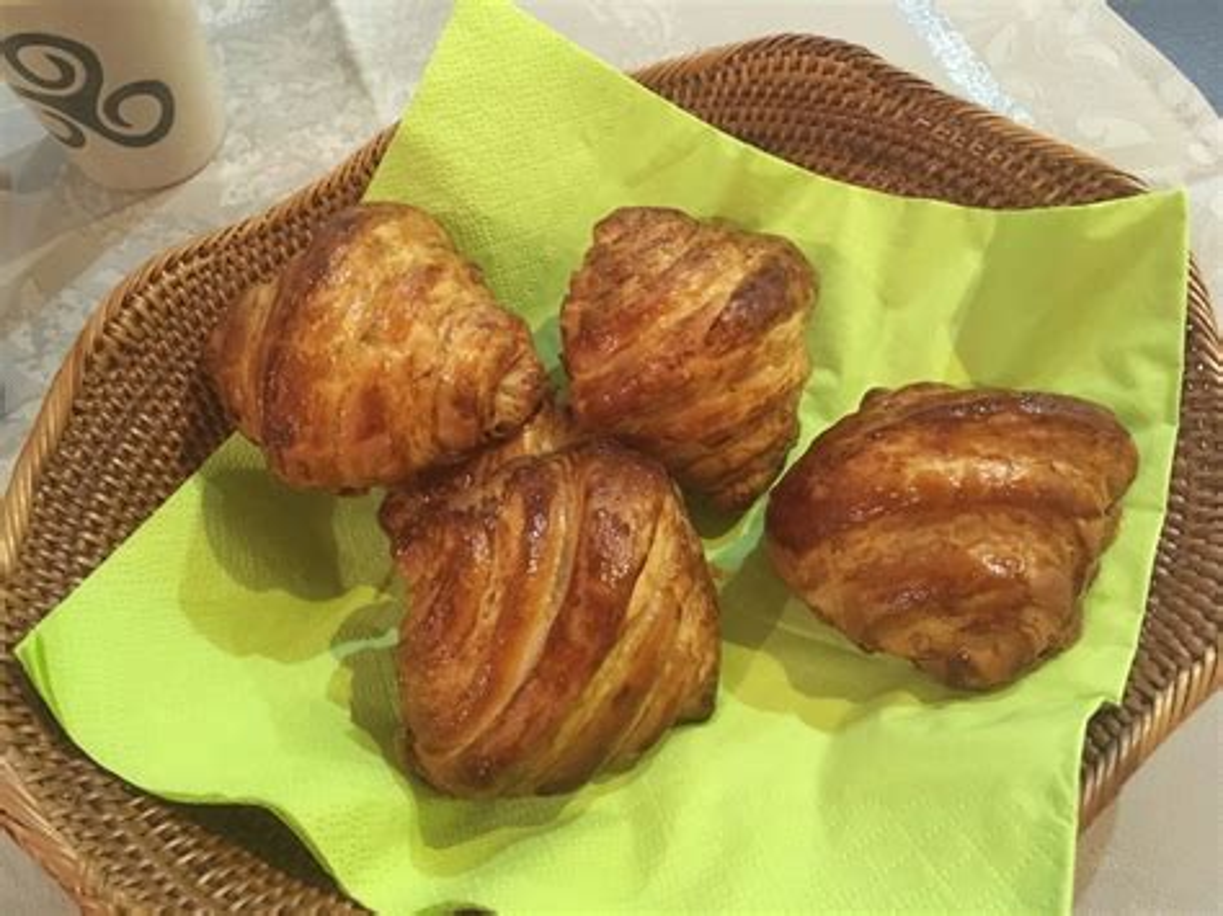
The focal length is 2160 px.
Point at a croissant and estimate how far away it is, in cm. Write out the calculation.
Pixel: (953, 525)
Opposite edges: (772, 558), (1126, 488)
Size in pixels = sqrt((1126 - 772)^2 + (558 - 488)^2) = 361 px
Actual size ≈ 9.8 cm
Depth = focal length * actual size / size in pixels = 2160 * 9.8 / 361 = 58.6 cm
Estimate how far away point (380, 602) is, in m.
0.68
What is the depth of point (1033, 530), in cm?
58.3
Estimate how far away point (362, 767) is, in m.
0.61
